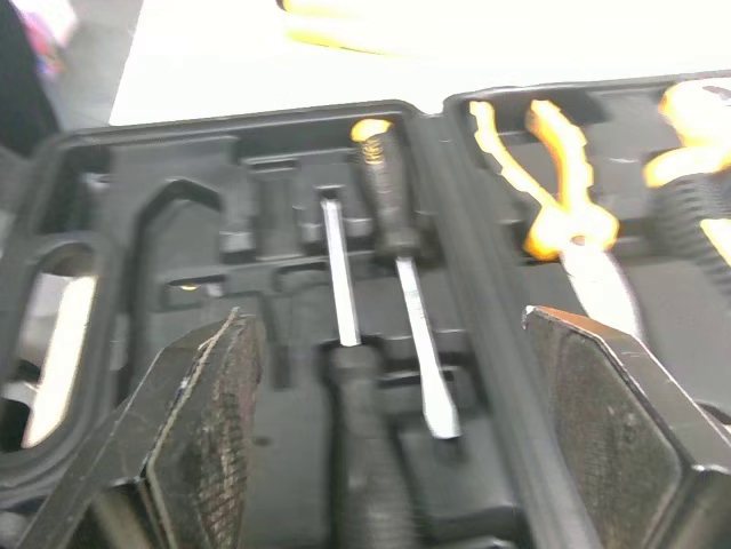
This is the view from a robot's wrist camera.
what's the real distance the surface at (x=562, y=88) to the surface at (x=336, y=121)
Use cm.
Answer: 12.3
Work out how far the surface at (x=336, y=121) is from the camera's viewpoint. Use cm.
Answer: 23.4
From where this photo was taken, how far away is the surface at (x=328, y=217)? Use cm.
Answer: 20.4
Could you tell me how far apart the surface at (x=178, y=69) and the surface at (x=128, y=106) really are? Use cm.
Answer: 5.0
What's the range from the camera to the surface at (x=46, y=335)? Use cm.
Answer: 17.9
